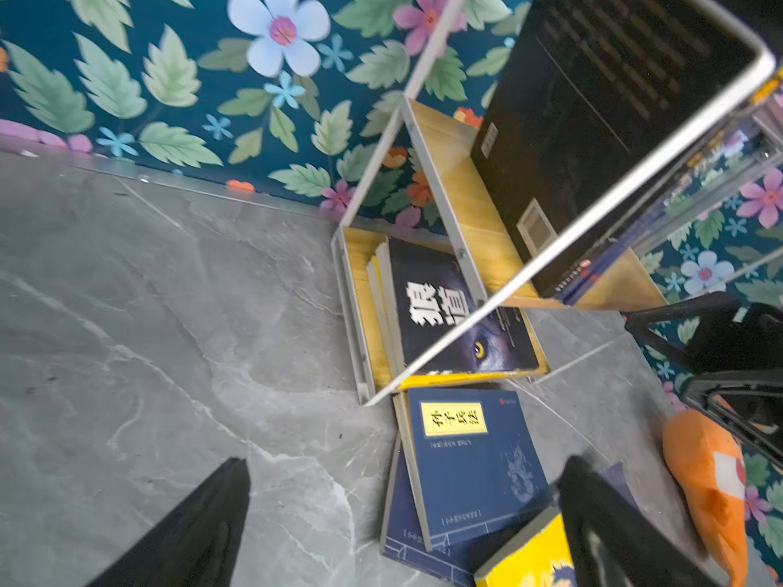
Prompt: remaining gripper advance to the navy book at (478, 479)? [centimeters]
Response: around 17.3 cm

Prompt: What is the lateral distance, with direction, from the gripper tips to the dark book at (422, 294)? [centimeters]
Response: right by 2.1 cm

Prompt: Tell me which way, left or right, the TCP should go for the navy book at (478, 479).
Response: right

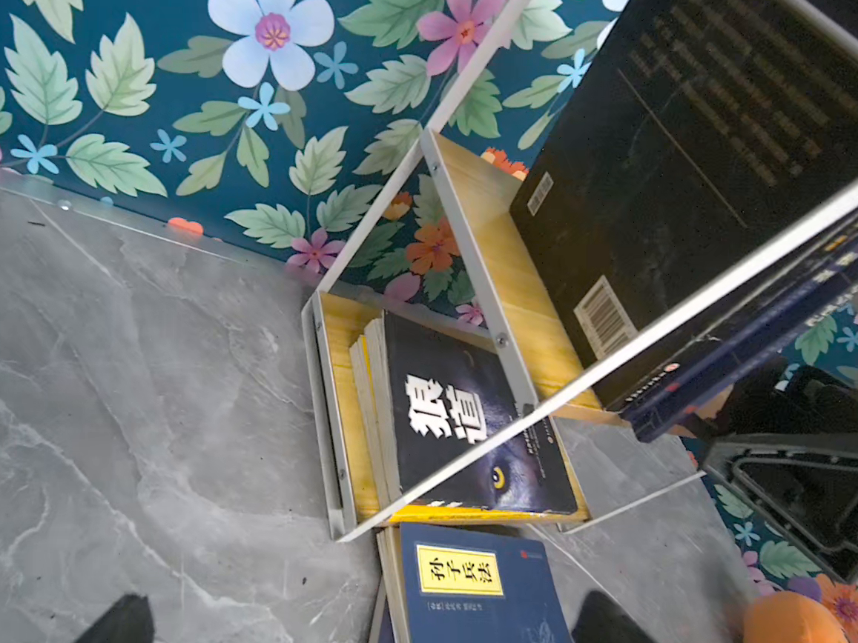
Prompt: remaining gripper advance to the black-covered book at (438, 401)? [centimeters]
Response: around 28.8 cm

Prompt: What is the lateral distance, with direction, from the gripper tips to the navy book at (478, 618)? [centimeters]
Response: right by 8.7 cm

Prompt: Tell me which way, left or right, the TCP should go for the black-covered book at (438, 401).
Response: right

